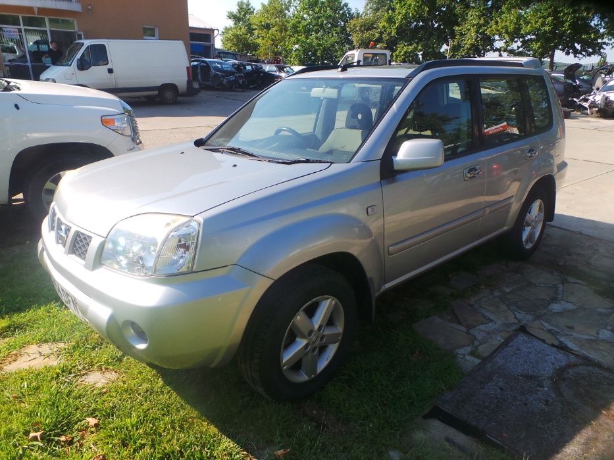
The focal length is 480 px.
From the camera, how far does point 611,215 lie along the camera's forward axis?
19.3 ft

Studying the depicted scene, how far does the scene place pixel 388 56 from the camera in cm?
2245

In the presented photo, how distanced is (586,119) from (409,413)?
17803mm

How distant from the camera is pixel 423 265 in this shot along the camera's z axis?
3.20 m

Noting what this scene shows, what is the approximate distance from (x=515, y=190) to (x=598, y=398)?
5.80ft

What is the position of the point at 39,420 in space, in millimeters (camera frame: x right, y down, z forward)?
(-1321, 940, 2348)

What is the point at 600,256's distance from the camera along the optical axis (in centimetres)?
462

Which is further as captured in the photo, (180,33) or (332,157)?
(180,33)

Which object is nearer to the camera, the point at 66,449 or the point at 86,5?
the point at 66,449

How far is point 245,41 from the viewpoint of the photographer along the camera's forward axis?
5838cm

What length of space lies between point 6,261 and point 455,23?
1332 inches

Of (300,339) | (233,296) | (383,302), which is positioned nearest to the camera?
(233,296)

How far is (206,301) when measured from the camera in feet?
6.59

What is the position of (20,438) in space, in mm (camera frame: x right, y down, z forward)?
(-1352, 984, 2242)

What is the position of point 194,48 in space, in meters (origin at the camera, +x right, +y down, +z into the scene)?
(-9.32, -15.02, 39.44)

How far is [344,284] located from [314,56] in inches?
1757

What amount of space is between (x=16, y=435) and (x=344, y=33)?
50170 millimetres

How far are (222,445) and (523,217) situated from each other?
316 cm

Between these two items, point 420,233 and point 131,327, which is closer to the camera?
point 131,327

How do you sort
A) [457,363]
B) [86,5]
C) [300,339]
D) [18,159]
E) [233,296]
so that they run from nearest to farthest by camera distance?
[233,296], [300,339], [457,363], [18,159], [86,5]

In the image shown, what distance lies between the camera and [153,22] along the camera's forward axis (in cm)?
2144

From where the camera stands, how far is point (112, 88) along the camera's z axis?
51.2 ft

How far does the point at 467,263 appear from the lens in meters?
4.38
